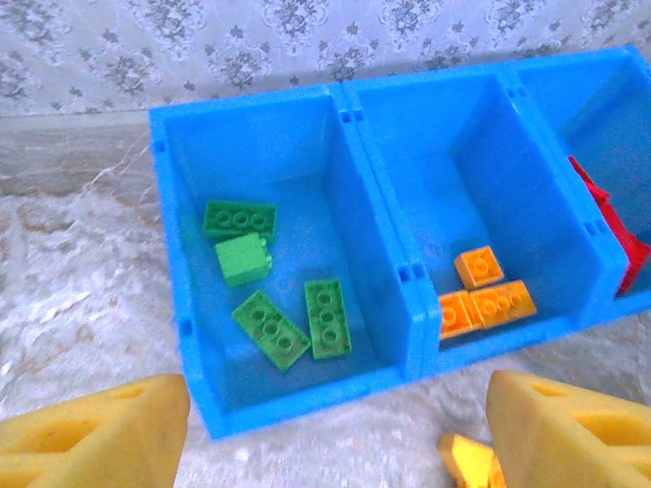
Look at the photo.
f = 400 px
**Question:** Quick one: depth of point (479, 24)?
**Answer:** Roughly 42.4 centimetres.

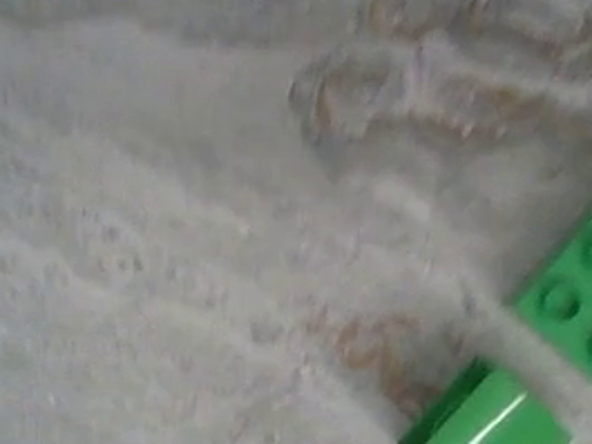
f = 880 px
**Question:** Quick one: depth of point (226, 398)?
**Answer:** Roughly 22.2 centimetres.

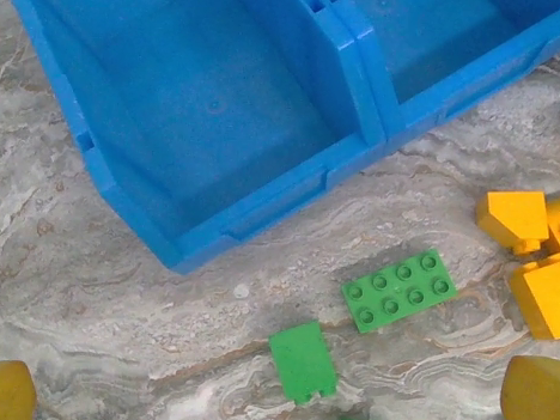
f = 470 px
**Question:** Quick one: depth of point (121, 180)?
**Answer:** Roughly 24.6 centimetres.

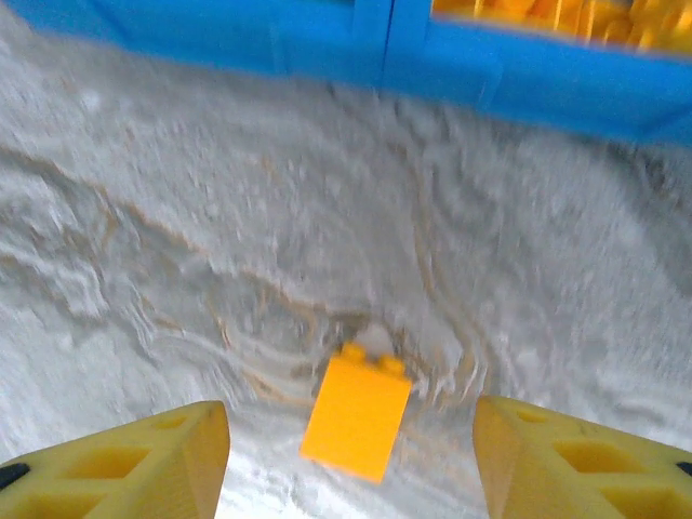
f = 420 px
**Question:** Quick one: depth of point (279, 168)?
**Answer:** Roughly 19.8 centimetres.

